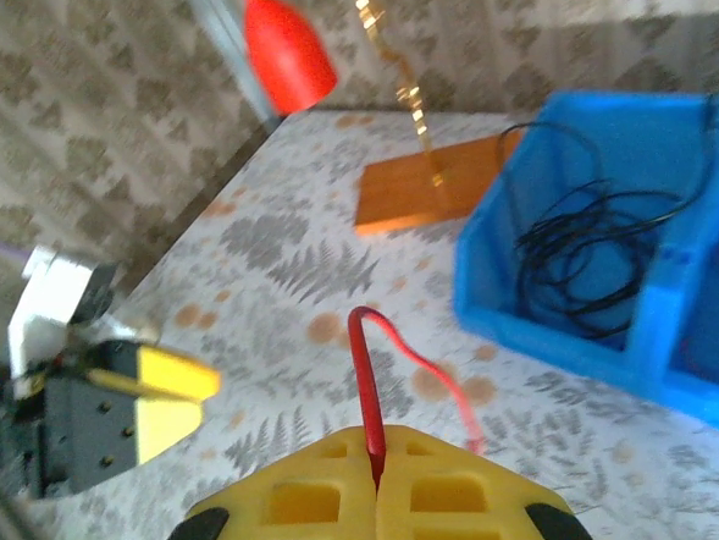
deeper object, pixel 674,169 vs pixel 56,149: pixel 56,149
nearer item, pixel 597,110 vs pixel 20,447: pixel 20,447
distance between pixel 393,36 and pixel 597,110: 35.4 centimeters
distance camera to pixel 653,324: 30.2 centimeters
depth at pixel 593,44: 54.3 centimeters
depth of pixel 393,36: 68.1 centimeters
